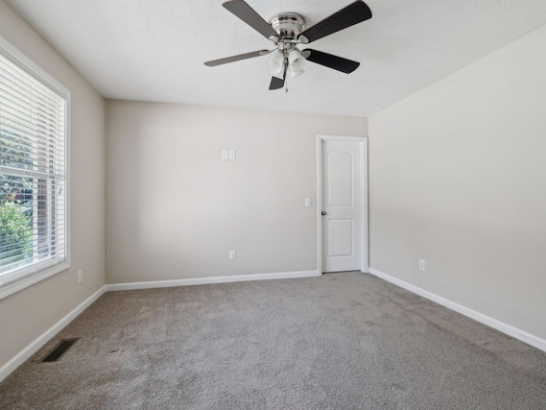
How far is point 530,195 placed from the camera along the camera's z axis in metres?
1.92

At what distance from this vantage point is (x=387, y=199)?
340 centimetres

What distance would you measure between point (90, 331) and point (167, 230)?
1323 millimetres

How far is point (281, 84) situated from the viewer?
2.13 m

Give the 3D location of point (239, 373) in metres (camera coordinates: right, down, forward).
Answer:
(-0.22, 1.08, 1.57)

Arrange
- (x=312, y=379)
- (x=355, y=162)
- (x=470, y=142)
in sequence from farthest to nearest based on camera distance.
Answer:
(x=355, y=162) → (x=470, y=142) → (x=312, y=379)

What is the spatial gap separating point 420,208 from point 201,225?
2.70 metres

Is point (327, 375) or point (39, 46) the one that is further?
point (39, 46)

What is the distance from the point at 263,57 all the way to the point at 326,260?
9.10 feet

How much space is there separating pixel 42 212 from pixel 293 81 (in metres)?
2.59

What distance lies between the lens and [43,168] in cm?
195

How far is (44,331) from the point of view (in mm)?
1878

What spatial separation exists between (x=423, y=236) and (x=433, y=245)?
14 centimetres

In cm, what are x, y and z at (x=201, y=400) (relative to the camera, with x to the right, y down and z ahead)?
(-40, 109, 135)

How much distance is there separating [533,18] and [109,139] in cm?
405

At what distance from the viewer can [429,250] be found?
2774 millimetres

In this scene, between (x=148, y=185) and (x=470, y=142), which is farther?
(x=148, y=185)

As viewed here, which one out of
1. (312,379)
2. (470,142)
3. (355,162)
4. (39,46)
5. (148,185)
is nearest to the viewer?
(312,379)

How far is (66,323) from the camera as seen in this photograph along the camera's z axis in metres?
2.15

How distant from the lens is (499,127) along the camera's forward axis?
2.12 meters

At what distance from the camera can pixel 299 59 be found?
1.75 metres

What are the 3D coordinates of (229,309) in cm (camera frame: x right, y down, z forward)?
(-45, 107, 250)

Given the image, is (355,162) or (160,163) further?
(355,162)
